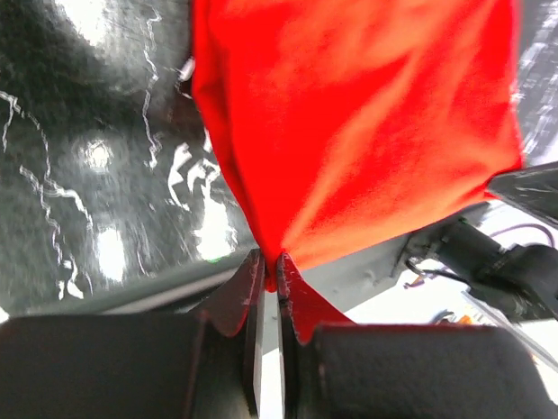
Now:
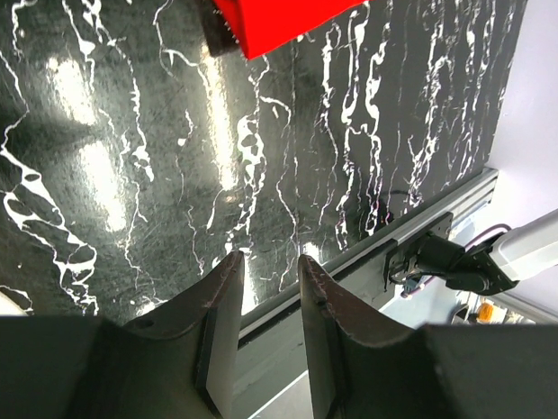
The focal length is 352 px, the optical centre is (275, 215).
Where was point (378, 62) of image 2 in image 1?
out of view
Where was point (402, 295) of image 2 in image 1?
[405, 285]
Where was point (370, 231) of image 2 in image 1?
hidden
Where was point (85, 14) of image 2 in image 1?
out of view
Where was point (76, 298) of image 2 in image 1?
out of view
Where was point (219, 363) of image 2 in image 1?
on the gripper
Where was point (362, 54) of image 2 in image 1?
out of view
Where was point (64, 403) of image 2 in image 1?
on the gripper
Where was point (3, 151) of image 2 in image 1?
out of view
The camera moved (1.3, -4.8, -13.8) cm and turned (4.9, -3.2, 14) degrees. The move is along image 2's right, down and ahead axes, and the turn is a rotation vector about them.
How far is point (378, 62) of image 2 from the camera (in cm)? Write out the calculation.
Same point in image 1: out of view, so can't triangulate
Depth ≈ 37.3 cm
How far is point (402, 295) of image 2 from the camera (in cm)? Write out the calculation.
Same point in image 1: (405, 285)
Lens distortion: small
Corrected for the turn = (405, 285) rotated by (-4.9, 3.2, -14) degrees = (448, 281)
Disparity in x = 448 − 402 = 46 px
Pixels from centre = 448 − 275 = 173 px
Depth = (focal length × move right − pixels from centre × move ahead) / disparity = (352 × 1.3 − 173 × (-13.8)) / 46 = (457.6 − (-2387.4)) / 46 = 2845 / 46 = 61.8 cm
